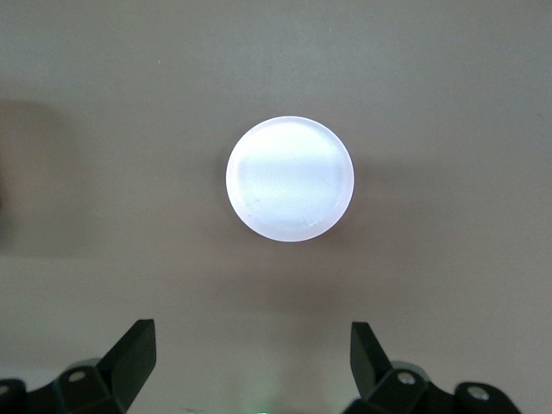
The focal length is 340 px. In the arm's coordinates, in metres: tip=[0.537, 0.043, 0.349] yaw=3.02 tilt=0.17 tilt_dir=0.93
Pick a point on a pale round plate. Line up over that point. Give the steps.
Pale round plate: at (290, 176)
Where the gripper would land: (288, 187)
Gap right in the picture ~ 0.003 m
Gap up in the picture ~ 0.017 m
Picture right, in the arm's axes = (cos(yaw), sin(yaw)) = (cos(3.02), sin(3.02)) = (-0.993, 0.121)
Picture up, in the arm's axes = (-sin(yaw), cos(yaw)) = (-0.121, -0.993)
Move = gap right * picture right + gap up * picture up = 0.003 * (-0.993, 0.121) + 0.017 * (-0.121, -0.993) = (-0.005, -0.017) m
Goal = tip + move = (0.537, 0.043) + (-0.005, -0.017) = (0.532, 0.026) m
Length of the move = sqrt((-0.005)**2 + (-0.017)**2) = 0.018 m
Lined up before moving (within 0.02 m)? 0.018 < 0.02, so yes
